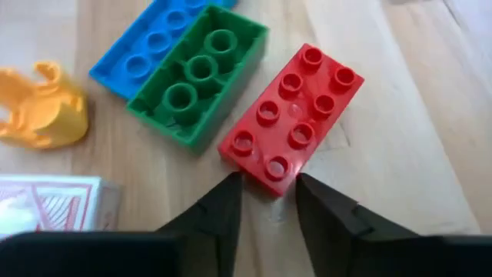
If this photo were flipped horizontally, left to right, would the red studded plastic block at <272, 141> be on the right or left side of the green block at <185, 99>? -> Left
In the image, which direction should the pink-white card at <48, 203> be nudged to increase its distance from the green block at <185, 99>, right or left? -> Left
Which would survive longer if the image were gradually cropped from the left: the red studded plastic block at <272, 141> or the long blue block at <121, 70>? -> The red studded plastic block
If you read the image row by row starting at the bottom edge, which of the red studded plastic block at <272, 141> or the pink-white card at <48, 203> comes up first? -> The pink-white card
